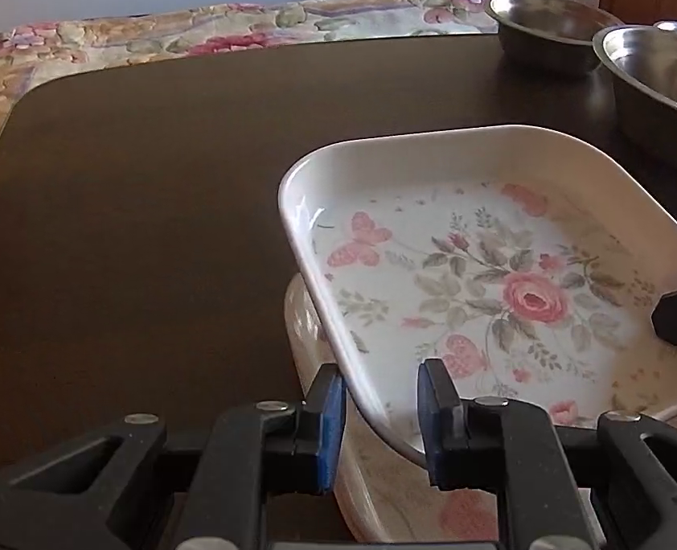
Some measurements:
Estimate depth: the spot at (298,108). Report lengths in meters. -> roughly 0.39 meters
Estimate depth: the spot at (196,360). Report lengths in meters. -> roughly 0.24 meters
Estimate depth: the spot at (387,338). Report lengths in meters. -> roughly 0.18 meters
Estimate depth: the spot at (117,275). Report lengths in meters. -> roughly 0.27 meters
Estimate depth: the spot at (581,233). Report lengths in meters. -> roughly 0.22 meters
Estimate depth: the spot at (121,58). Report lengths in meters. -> roughly 1.11 meters
